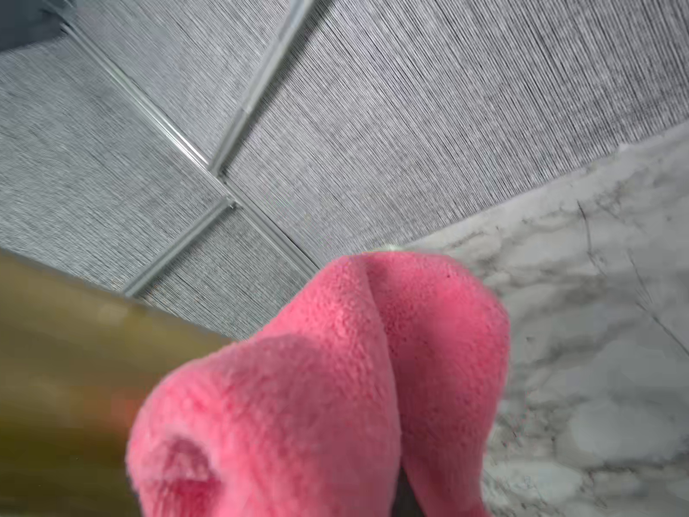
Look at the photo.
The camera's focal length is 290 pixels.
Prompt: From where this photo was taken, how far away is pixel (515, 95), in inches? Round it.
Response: 17 inches

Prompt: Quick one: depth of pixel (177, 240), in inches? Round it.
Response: 30 inches

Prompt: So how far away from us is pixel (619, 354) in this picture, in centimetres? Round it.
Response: 25 centimetres

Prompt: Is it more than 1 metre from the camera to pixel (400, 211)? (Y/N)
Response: N

